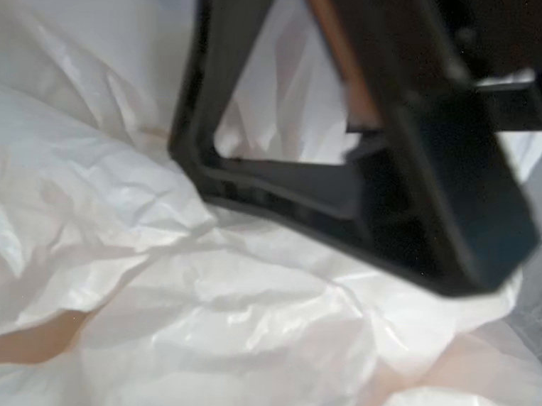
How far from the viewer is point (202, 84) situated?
0.094m

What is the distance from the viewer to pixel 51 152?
0.371 feet

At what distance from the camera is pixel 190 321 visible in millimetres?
104

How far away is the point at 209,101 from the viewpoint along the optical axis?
96 mm

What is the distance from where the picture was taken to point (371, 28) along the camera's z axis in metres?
0.050

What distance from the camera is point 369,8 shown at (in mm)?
49

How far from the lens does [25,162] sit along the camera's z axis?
4.38 inches

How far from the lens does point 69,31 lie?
0.128 meters
